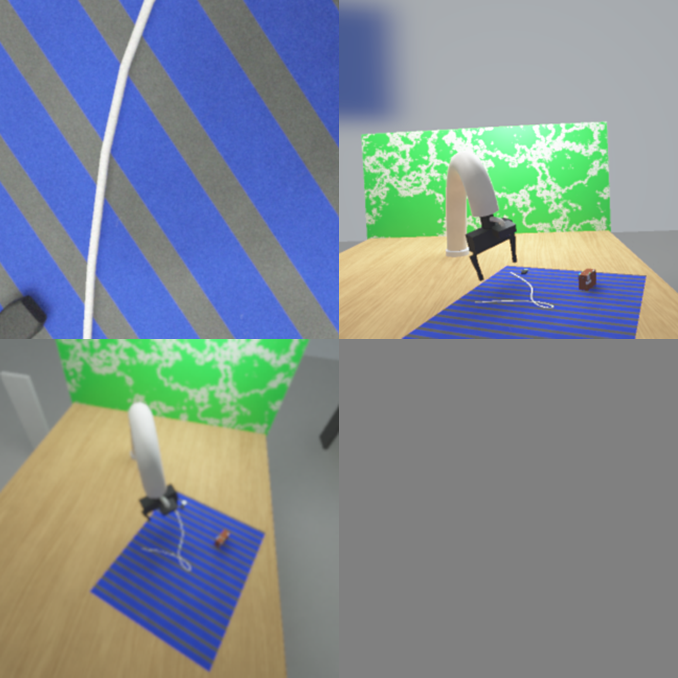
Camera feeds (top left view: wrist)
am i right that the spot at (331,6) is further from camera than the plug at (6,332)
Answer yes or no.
No.
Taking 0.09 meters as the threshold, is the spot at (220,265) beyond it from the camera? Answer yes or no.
Yes.
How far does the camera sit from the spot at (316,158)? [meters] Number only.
0.145
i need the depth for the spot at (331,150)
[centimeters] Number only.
14.3
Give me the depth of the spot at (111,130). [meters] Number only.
0.164
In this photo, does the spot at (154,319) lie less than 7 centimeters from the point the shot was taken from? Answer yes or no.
No.
